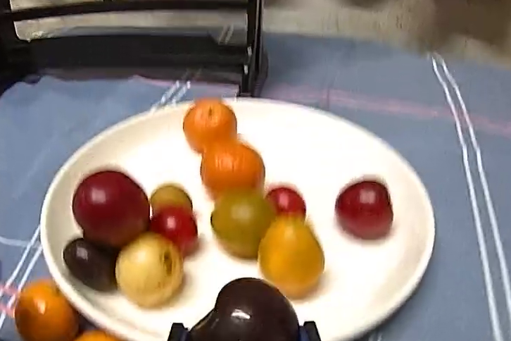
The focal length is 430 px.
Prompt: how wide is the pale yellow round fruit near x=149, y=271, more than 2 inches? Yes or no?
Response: no

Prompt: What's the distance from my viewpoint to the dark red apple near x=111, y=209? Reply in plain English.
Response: It's about 8.2 inches away.

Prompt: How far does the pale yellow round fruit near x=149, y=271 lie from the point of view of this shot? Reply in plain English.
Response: Roughly 8.6 inches.

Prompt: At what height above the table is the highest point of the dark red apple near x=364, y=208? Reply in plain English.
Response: It reaches 1.2 inches.

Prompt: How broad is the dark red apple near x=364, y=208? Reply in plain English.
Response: About 1.4 inches.

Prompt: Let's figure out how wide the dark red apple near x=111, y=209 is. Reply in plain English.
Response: Somewhere near 1.5 inches.

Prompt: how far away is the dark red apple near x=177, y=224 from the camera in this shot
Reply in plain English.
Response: It's 9.9 inches away.

